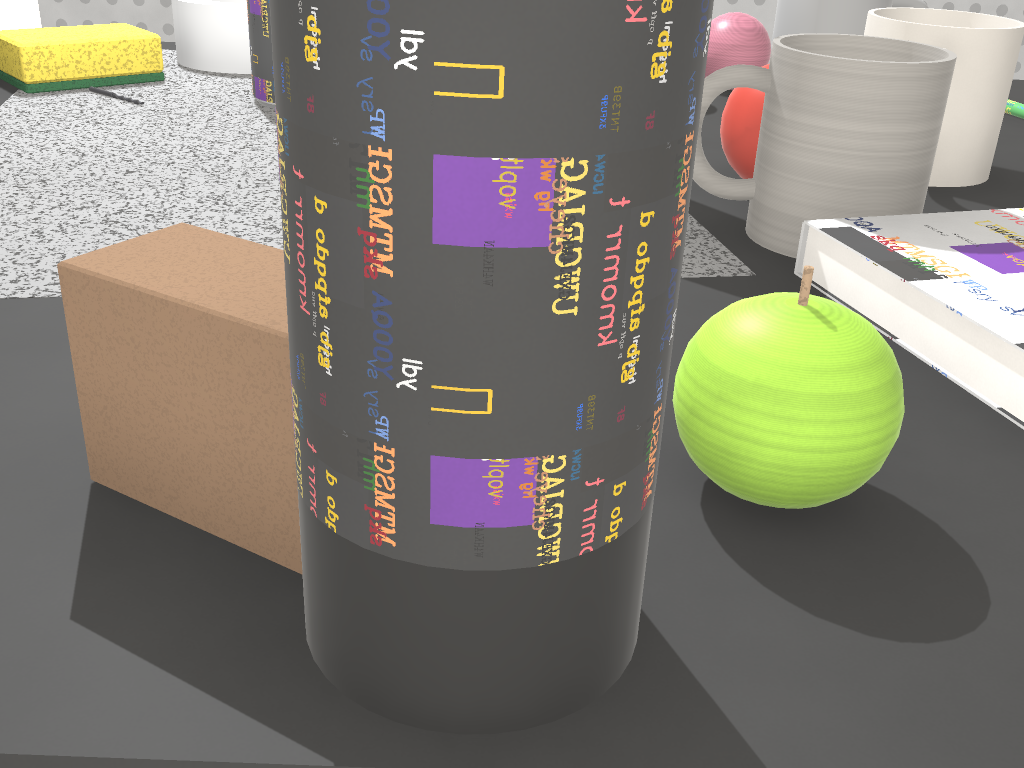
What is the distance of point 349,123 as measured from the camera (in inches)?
6.45

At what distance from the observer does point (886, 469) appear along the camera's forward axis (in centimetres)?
31.2

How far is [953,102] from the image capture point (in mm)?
575

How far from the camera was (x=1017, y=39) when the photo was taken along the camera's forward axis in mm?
572

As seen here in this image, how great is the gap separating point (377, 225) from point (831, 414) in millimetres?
138

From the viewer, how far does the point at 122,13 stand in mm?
1141

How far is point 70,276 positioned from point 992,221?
0.374 meters

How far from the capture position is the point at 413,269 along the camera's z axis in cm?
17.0

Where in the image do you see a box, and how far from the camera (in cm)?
[189, 381], 25.0 cm

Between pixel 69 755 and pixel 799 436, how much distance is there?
174 mm

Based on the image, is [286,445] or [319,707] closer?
[319,707]

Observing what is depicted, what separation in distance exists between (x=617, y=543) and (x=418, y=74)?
0.319ft

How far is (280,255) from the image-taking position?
0.888 feet

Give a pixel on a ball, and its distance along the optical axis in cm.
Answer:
[737,42], 78.5 cm

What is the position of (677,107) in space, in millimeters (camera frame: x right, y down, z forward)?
(27, -45, 172)

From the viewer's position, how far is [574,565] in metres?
0.200

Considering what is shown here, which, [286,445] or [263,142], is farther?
[263,142]

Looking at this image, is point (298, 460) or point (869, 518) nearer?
point (298, 460)

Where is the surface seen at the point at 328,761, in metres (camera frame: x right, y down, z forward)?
(-0.035, 0.072, 0.204)
